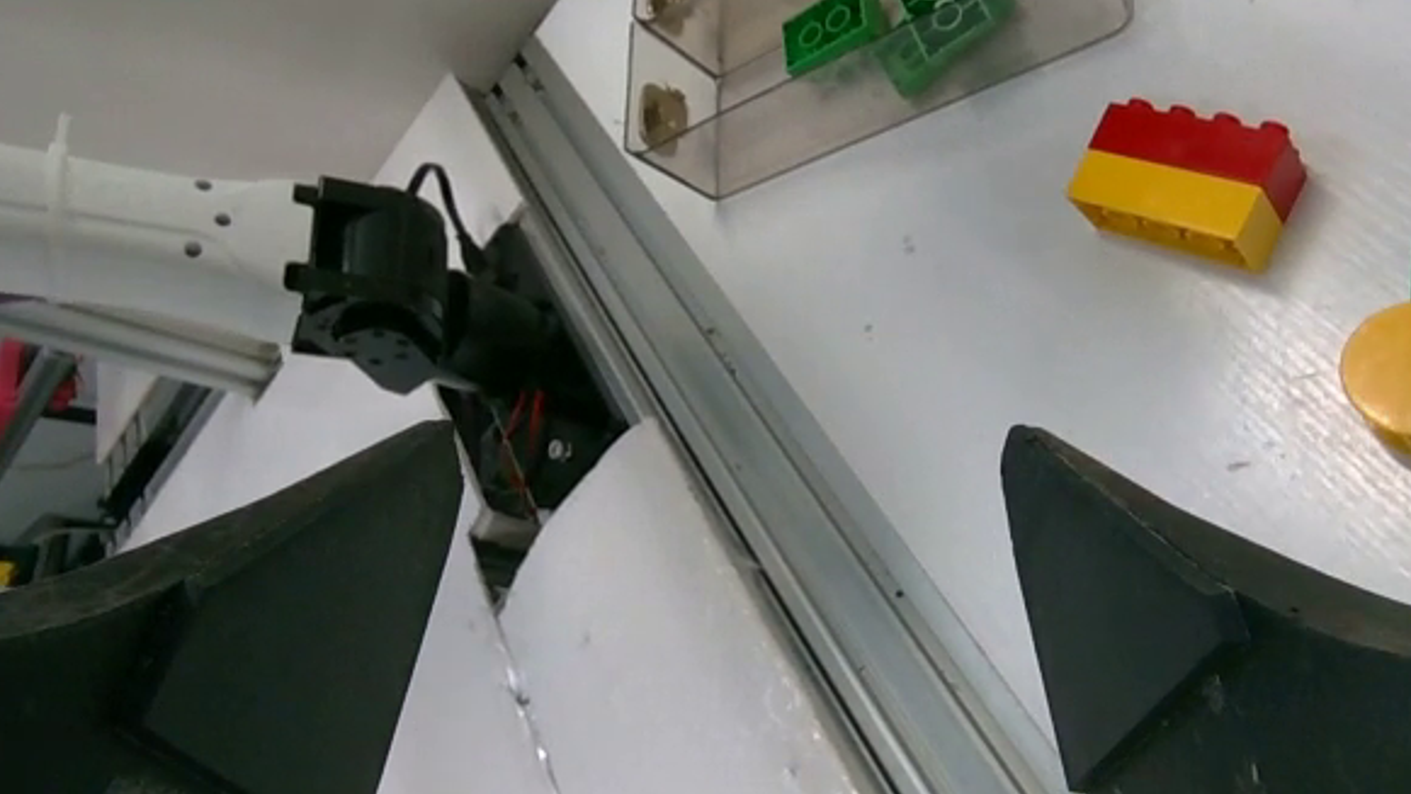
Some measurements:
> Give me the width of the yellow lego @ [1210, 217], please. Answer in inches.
1.1 inches
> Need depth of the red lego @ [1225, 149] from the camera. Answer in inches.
12.2 inches
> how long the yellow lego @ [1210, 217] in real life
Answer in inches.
2.7 inches
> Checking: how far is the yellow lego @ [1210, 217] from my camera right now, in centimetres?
30.6 centimetres
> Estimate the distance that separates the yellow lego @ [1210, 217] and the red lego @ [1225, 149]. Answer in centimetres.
2.4 centimetres
